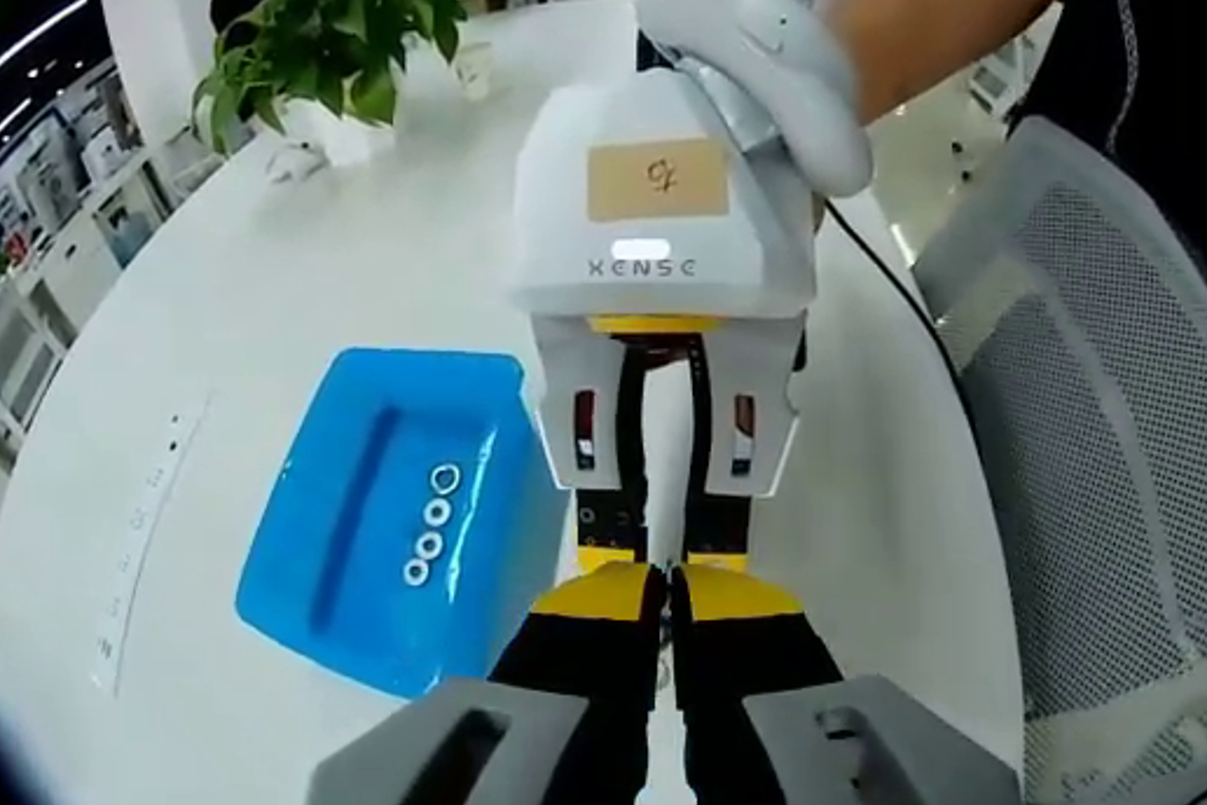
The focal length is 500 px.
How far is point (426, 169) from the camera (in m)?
0.505
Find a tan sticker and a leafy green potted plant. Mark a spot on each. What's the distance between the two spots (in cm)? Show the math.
Tan sticker: pixel (660, 176), depth: about 8.5 cm
Leafy green potted plant: pixel (312, 64), depth: about 37.0 cm
Difference across the image: about 46.4 cm
Depth difference = 37.0 - 8.5 = 28.5 cm
Distance = sqrt(difference across the image^2 + depth difference^2) = sqrt(46.4^2 + 28.5^2) = 54.5 cm
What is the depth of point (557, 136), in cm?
9.2
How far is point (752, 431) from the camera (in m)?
0.156
